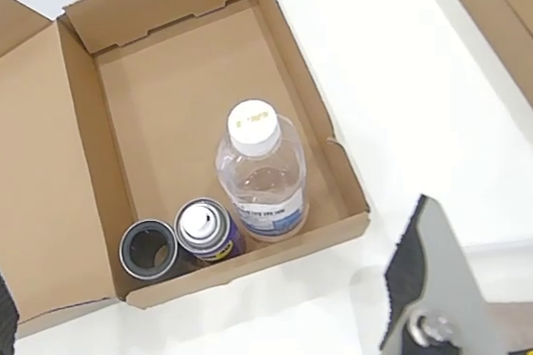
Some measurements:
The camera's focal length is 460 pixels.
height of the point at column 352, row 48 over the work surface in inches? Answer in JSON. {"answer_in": 0.0}
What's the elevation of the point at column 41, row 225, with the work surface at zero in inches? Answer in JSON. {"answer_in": 2.2}
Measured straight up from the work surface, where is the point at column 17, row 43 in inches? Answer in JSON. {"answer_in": 2.3}
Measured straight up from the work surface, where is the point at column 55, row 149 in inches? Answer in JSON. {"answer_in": 2.4}
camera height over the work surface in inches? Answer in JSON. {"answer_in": 16.9}
